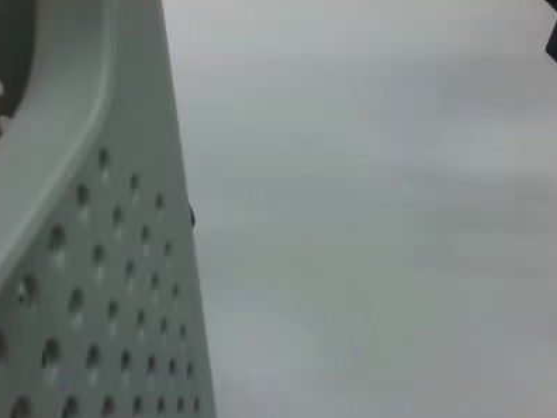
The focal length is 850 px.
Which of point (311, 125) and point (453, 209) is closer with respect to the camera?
point (453, 209)

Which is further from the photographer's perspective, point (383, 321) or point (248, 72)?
point (248, 72)

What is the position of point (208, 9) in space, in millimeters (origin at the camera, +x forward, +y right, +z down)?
(540, -43, -124)

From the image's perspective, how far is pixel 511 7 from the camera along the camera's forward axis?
49.7cm

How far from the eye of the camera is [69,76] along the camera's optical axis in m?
0.101

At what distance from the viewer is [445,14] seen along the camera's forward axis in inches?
19.60

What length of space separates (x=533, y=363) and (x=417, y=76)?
0.204m

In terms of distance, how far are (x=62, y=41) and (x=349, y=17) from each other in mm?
421

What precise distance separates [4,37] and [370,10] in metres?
0.347

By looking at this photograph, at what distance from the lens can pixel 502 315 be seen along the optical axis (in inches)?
11.31

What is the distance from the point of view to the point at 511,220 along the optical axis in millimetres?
332

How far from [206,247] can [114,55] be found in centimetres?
23.1

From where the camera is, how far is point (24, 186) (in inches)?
3.43

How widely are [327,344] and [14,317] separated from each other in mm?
196

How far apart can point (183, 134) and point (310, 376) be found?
0.174 m

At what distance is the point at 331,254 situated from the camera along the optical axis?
322 mm

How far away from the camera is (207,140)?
1.323 ft

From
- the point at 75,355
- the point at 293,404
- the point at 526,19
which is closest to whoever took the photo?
the point at 75,355

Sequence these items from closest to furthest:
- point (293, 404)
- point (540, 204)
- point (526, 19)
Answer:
point (293, 404) < point (540, 204) < point (526, 19)

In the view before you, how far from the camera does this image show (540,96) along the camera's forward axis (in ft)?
1.346

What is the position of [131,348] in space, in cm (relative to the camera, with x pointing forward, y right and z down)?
(13.5, -2.3, 2.2)

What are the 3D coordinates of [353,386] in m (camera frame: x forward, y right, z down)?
(0.265, 0.023, 0.055)

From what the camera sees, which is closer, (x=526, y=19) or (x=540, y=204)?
(x=540, y=204)
